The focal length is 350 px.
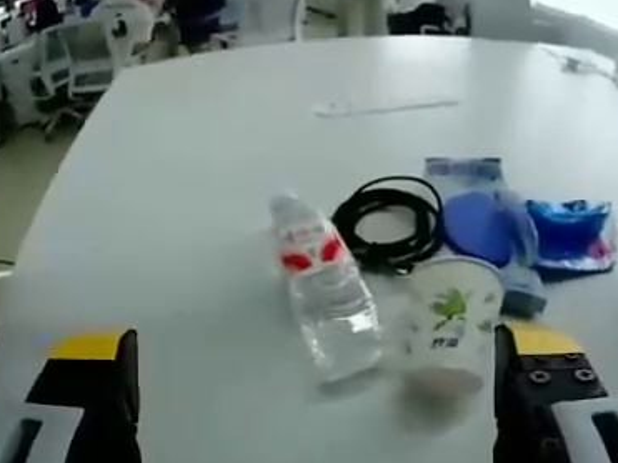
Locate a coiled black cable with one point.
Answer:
(390, 220)

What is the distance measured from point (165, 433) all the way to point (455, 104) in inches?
26.29

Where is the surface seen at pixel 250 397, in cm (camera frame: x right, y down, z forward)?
(-4.0, 11.8, 22.7)

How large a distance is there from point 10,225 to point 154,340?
2.01 m

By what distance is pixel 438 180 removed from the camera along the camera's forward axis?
392mm

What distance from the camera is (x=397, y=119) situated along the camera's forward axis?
0.55 meters

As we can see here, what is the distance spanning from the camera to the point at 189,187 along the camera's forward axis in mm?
414

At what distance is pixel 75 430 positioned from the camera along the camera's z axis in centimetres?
5.5

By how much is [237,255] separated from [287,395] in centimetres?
14.6

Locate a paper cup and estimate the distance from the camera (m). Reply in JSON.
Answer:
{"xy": [452, 318], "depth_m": 0.205}

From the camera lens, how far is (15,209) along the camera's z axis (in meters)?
1.60

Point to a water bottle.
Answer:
(323, 287)

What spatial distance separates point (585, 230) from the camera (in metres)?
0.30

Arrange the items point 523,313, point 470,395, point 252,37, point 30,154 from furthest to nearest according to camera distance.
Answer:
point 30,154 → point 252,37 → point 523,313 → point 470,395

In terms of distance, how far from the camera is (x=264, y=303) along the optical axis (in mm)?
288

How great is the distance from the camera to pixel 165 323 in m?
0.27

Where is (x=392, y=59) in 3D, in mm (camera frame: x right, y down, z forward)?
(221, -443, 823)

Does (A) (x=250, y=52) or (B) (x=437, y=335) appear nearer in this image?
(B) (x=437, y=335)

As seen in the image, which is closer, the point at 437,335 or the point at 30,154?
the point at 437,335

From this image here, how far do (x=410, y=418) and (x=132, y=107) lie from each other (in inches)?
28.09
